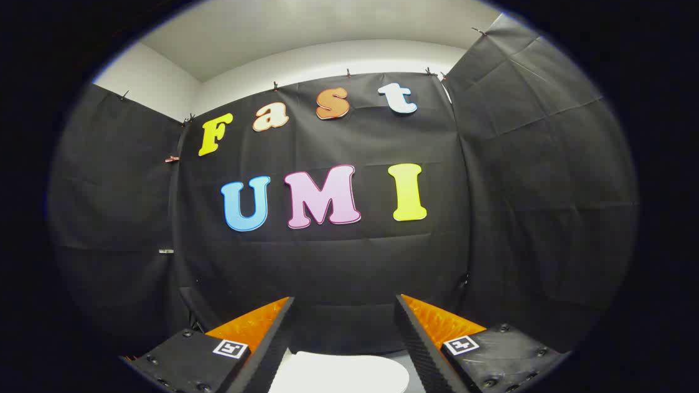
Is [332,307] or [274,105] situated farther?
[274,105]

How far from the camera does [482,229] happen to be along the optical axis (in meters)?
0.759

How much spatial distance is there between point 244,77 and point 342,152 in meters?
1.475

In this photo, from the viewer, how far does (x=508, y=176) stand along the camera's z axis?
0.631 meters

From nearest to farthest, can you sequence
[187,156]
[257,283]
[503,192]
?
1. [503,192]
2. [257,283]
3. [187,156]

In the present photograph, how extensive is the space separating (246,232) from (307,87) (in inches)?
44.30

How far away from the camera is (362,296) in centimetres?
83.5

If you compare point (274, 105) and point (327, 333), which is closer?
point (327, 333)

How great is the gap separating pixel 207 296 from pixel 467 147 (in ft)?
6.119

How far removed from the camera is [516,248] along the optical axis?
0.567m

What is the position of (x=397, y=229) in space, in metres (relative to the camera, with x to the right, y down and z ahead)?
(0.212, 0.164, 0.869)

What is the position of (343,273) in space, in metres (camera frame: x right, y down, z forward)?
(-0.025, 0.400, 0.863)

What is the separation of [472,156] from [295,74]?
1.437m

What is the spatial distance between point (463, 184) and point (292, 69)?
161.0 cm

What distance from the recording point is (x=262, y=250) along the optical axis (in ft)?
3.077

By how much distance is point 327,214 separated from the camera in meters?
0.929

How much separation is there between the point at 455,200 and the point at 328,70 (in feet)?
4.534

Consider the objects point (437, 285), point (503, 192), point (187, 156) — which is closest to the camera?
point (503, 192)

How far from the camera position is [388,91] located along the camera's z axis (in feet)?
3.591

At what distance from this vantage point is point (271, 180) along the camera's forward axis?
1018 millimetres

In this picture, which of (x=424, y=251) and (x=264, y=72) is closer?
(x=424, y=251)

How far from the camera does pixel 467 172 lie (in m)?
0.871

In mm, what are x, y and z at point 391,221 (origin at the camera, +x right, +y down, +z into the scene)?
(184, 124, 879)
